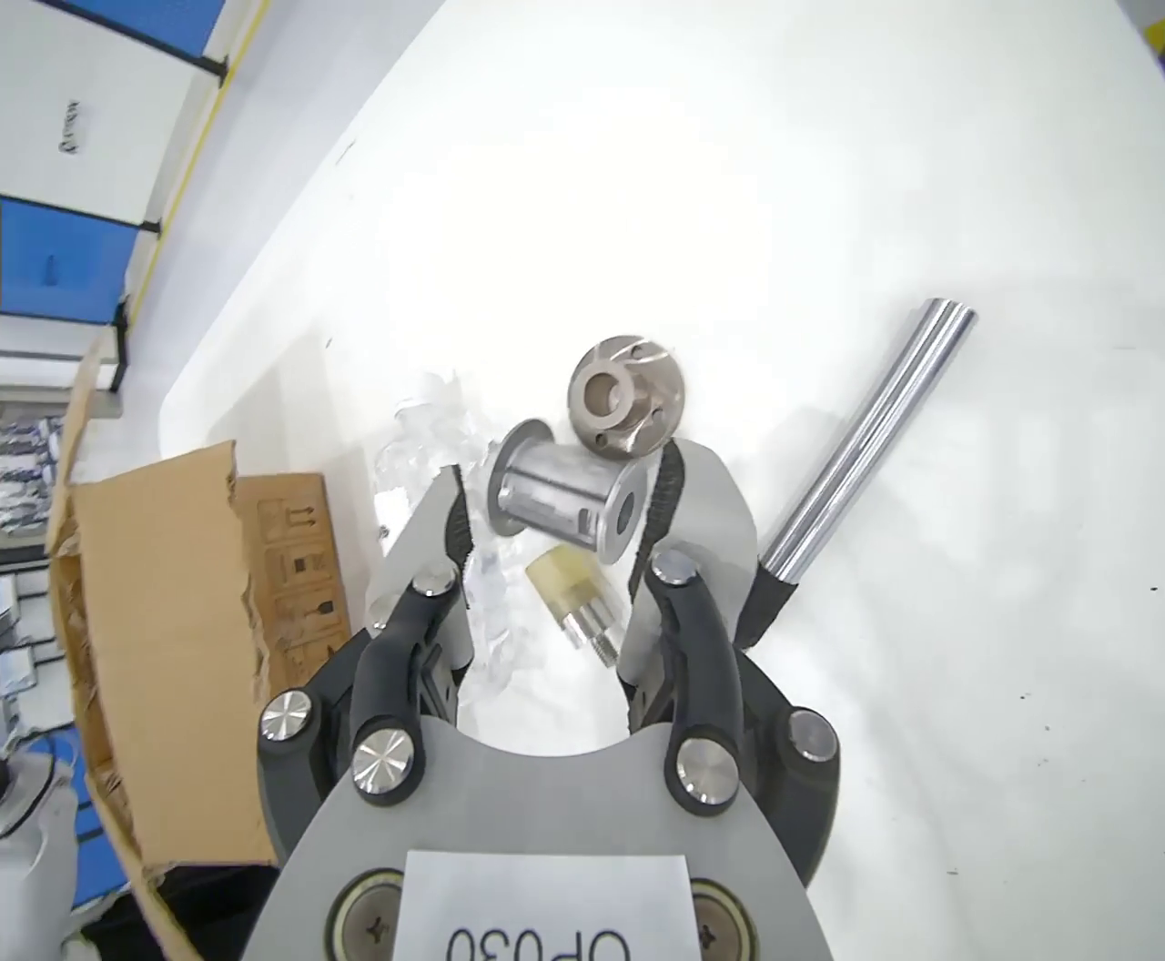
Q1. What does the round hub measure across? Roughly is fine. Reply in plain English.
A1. The breadth of the round hub is about 5 cm.

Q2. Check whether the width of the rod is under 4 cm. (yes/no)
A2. yes

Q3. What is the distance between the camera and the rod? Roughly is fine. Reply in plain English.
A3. From the lens, the rod is about 15 cm away.

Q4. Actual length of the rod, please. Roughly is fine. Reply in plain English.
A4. The length of the rod is about 11 cm.

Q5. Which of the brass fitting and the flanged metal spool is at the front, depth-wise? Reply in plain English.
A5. Of the brass fitting and the flanged metal spool, the shallower in depth is the flanged metal spool.

